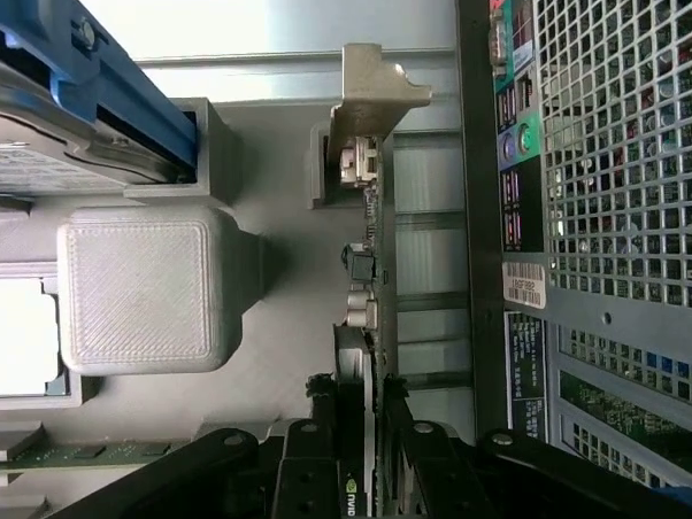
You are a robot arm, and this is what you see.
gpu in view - YES
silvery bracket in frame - YES
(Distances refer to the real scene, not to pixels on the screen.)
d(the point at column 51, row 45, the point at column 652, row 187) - 0.138 meters
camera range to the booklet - booklet not visible
